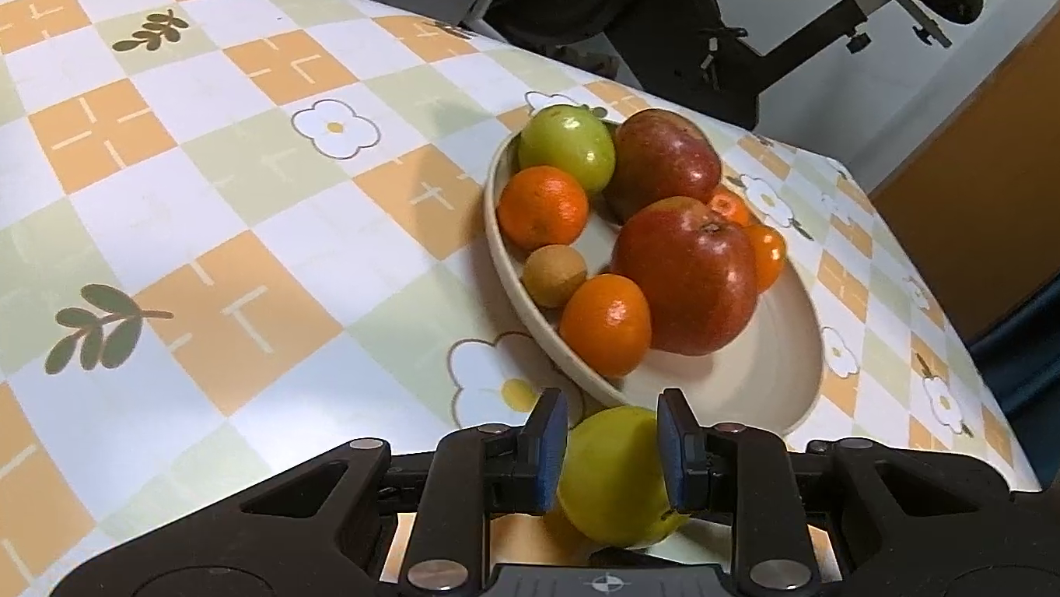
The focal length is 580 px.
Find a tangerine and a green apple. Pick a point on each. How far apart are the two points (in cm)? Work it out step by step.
Tangerine: at (544, 208), depth ≈ 23.6 cm
Green apple: at (566, 138), depth ≈ 25.6 cm
Difference across the image ≈ 3.4 cm
Depth difference = 25.6 - 23.6 = 2.0 cm
Distance = sqrt(difference across the image^2 + depth difference^2) = sqrt(3.4^2 + 2.0^2) = 3.9 cm
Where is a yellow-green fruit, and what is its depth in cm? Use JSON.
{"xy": [613, 496], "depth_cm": 15.1}
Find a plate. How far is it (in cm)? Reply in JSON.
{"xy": [760, 381], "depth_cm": 28.6}
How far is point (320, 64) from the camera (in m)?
0.264
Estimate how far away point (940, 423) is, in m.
0.377
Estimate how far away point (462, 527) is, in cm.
7.1
